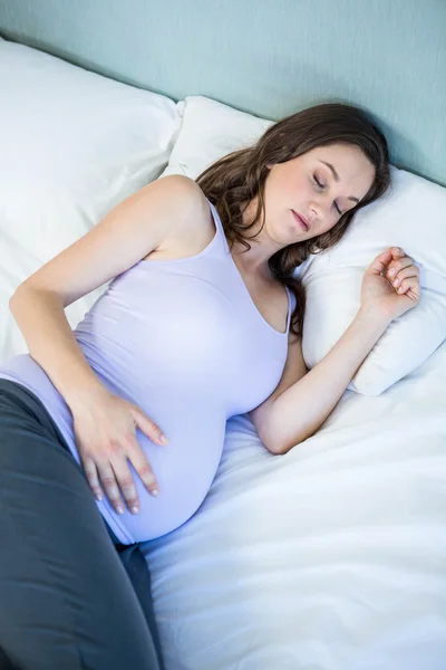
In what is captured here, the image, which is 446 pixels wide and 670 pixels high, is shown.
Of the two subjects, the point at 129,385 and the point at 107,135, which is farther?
the point at 107,135

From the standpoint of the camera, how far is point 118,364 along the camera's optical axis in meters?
1.16

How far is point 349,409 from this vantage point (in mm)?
1260

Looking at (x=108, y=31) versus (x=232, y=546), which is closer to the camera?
(x=232, y=546)

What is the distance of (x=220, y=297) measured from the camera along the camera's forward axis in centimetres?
120

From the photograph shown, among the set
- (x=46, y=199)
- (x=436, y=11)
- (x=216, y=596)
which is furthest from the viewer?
(x=46, y=199)

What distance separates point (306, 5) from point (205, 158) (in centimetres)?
37

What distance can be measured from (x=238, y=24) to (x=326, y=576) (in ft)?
3.76

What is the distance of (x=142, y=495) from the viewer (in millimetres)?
1080

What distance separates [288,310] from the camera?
138 centimetres

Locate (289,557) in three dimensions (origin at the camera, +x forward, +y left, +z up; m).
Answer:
(1.06, -0.10, -0.34)

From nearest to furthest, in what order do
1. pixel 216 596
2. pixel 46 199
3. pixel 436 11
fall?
pixel 216 596, pixel 436 11, pixel 46 199

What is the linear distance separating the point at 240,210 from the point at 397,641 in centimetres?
80

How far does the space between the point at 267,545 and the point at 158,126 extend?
103 cm

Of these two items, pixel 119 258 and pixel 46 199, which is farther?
pixel 46 199

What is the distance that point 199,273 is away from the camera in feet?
3.96

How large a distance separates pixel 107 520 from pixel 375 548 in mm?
402

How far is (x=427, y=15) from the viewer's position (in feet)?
4.17

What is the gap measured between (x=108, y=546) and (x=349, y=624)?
13.7 inches

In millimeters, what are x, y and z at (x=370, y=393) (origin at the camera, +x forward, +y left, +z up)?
(1256, -265, -105)

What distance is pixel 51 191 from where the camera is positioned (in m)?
1.50

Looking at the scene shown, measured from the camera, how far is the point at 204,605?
1.02 m

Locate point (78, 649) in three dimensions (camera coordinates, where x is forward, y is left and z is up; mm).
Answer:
(803, 166, -361)
